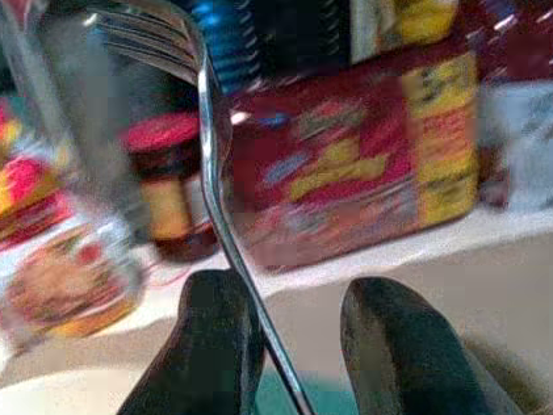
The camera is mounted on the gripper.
The surface at 145,237 — depth?
Options: 6.7 cm | 44.4 cm | 12.6 cm | 23.7 cm
Answer: 44.4 cm
From the surface at 461,175, how far is the surface at 548,20?
Options: 6.9 cm | 4.2 cm | 11.5 cm
Answer: 11.5 cm
From this vantage point, how far off is the surface at 548,20?
Options: 55.0 cm | 16.5 cm | 24.6 cm | 36.8 cm
Answer: 36.8 cm
Would the surface at 485,185 be more than 90 cm from the camera in this shot?
Options: Yes | No
Answer: No
Can you tell how far the surface at 461,175 is from the camera?
Options: 24.9 cm | 40.3 cm | 15.4 cm
Answer: 40.3 cm
Give me the direct distance from the surface at 439,176 to the surface at 132,139.
Options: 13.2 cm | 23.2 cm
Answer: 23.2 cm
